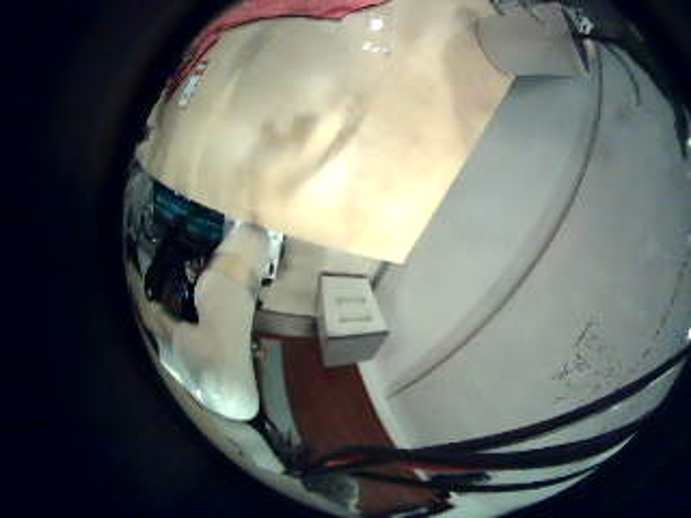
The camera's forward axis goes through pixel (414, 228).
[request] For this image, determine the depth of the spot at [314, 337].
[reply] approximately 114.9 centimeters
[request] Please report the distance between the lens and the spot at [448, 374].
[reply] approximately 63.7 centimeters
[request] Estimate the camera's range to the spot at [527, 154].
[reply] approximately 64.3 centimeters
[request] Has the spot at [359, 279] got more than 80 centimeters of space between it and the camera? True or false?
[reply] true
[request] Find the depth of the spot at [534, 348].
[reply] approximately 43.1 centimeters
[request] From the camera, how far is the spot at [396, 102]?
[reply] approximately 22.7 centimeters
